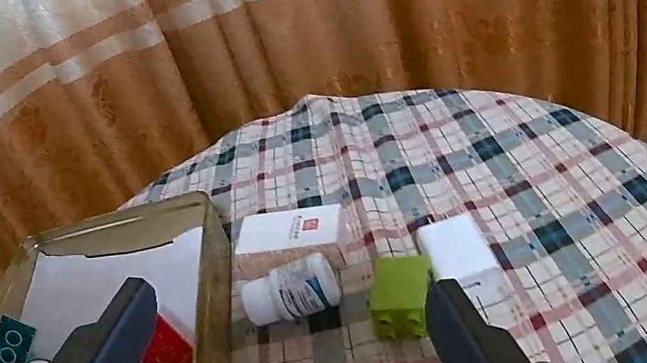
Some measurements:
Would a gripper entering from the left border of the photo reach the metal tray at [215, 352] sooner than one entering from the right border?
=> yes
Want the metal tray at [215, 352] closer to the image centre? Push it from which side, right or left?
=> left
Suppose the picture is reflected across a vertical line. Would the lime-green toy brick at [400, 296] then sit to the left or right of the white pill bottle at [295, 289]?
=> left
Taking horizontal pixel position as a number rising toward the right, does the lime-green toy brick at [400, 296] score higher than the white pill bottle at [295, 289]?
=> yes
